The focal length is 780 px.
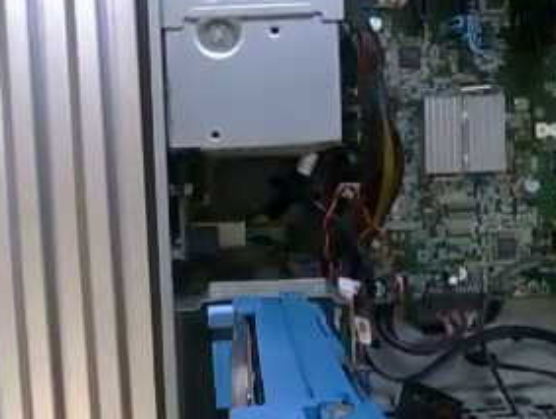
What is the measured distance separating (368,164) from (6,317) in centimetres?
23.6

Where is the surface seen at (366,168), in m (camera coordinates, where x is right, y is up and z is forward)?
(0.042, 0.020, 0.381)

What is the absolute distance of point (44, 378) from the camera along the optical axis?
45.9 cm

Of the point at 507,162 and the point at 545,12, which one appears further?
the point at 507,162

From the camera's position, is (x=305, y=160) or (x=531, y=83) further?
(x=531, y=83)

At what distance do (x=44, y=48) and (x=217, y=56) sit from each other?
0.207m

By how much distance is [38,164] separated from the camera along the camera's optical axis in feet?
1.500

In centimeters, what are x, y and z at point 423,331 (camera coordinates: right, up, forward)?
(8.3, -7.0, 45.2)

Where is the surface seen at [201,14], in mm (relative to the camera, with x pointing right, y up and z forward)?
(-28, 71, 286)

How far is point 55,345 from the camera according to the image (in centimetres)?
46.2

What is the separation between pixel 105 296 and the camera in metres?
0.463

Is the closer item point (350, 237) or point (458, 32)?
point (350, 237)

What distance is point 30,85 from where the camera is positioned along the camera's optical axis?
455 millimetres

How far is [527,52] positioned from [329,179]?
14.8 cm

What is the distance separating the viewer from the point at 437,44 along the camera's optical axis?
440 mm

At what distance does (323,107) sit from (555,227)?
215 millimetres

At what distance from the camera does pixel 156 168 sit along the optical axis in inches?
11.17

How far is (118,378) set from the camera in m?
0.465

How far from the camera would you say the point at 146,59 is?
28.5cm

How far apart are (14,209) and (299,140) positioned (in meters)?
0.237

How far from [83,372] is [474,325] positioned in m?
0.232
